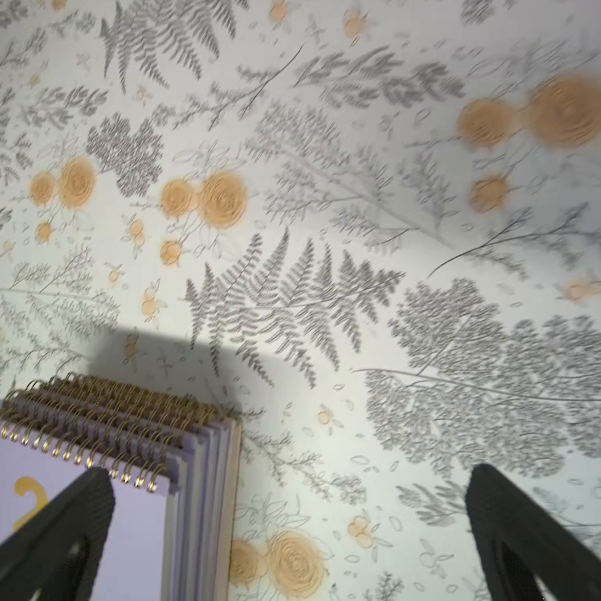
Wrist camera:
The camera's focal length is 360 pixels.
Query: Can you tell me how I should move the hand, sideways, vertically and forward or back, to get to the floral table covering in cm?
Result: 7.0 cm right, 2.8 cm up and 16.1 cm forward
